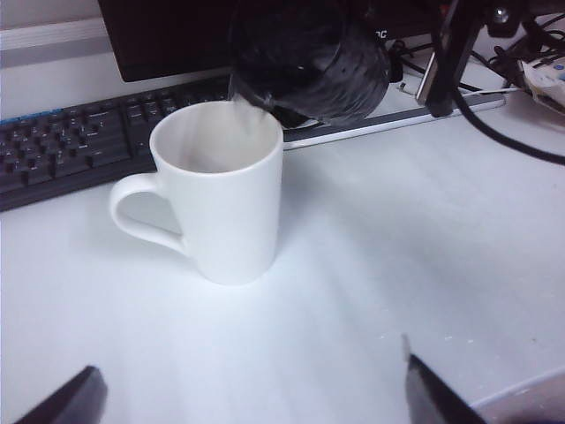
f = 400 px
Q1. how far till the fingertips are even with the keyboard @ 62,150
A1. Approximately 32.1 centimetres

Q2. Is the fingertip distance to the black cup @ 309,57 shorter than 8 centimetres?
A2. No

Q3. Estimate the straight-line distance from the gripper tips to the white cup @ 222,203.
A3. Approximately 16.6 centimetres

Q4. how much left or right till im lined up with the keyboard @ 62,150
A4. 22.5 centimetres to the left

